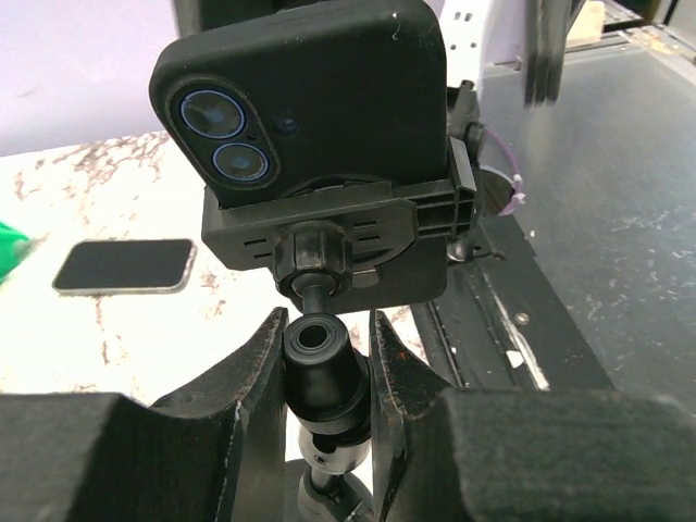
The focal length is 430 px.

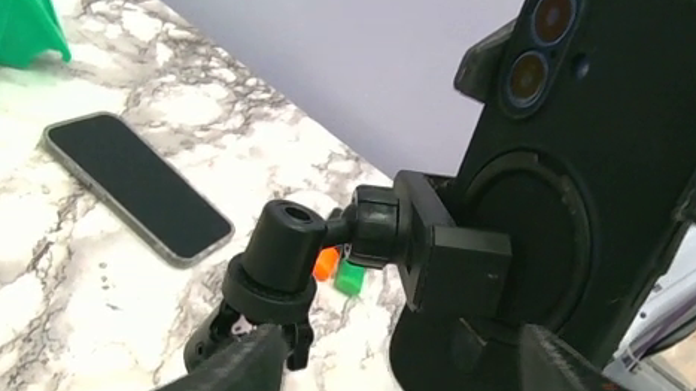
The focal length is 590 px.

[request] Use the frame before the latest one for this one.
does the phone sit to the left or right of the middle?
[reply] left
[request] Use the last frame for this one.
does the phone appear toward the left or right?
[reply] left
